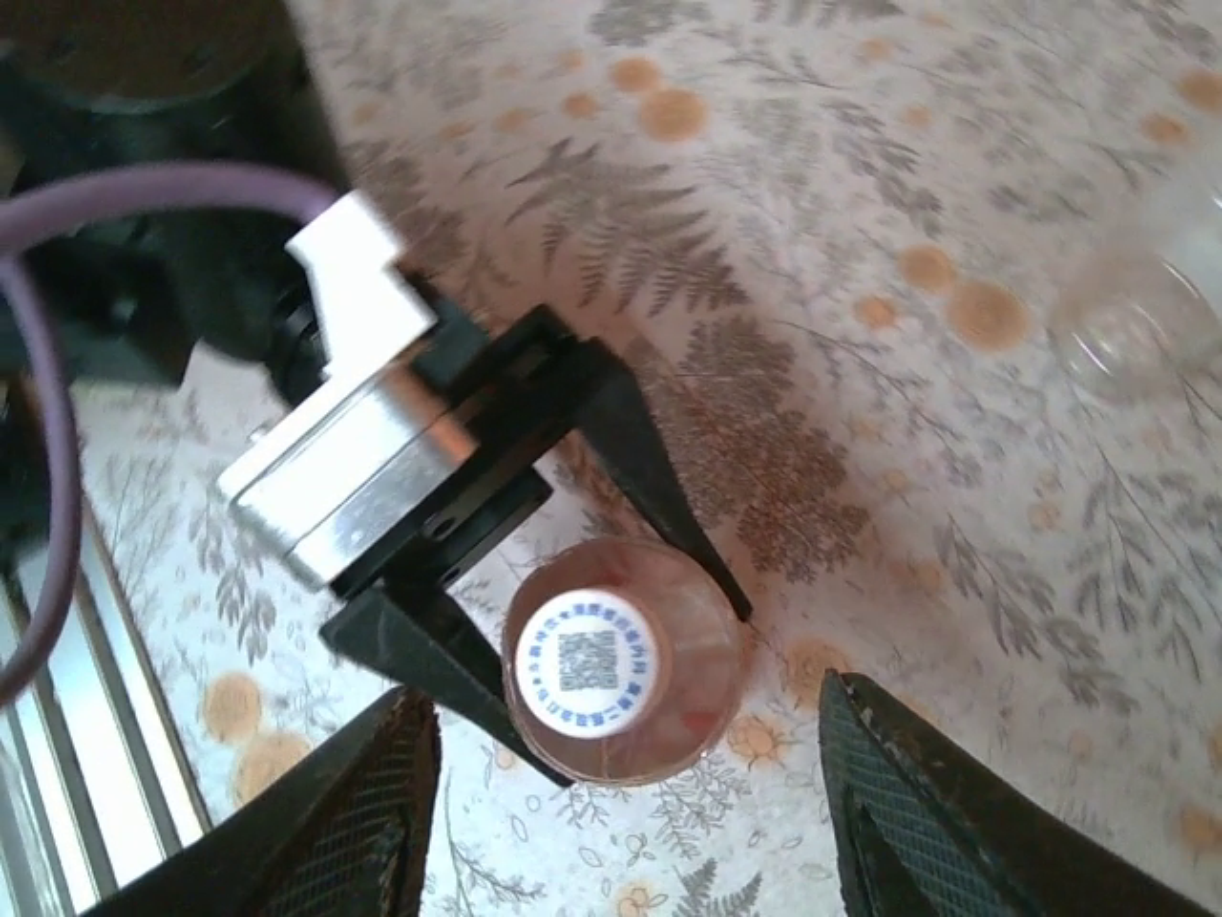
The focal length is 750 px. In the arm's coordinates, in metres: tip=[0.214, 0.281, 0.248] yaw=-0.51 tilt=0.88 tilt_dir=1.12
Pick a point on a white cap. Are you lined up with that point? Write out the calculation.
White cap: pixel (592, 660)
Spot straight below the gripper: (653, 747)
Error right in the picture ≈ -0.010 m
Error up in the picture ≈ 0.014 m
Picture right, in the arm's axes = (cos(yaw), sin(yaw)) = (cos(-0.51), sin(-0.51)) = (0.873, -0.488)
Picture up, in the arm's axes = (-sin(yaw), cos(yaw)) = (0.488, 0.873)
Move = error right · picture right + error up · picture up = -0.010 · (0.873, -0.488) + 0.014 · (0.488, 0.873) = (-0.002, 0.017) m
Target = tip + move = (0.214, 0.281) + (-0.002, 0.017) = (0.212, 0.298) m
Distance to move = √((-0.002)² + 0.017²) = 0.017 m
Lined up (within 0.02 m)? 0.017 < 0.02, so yes
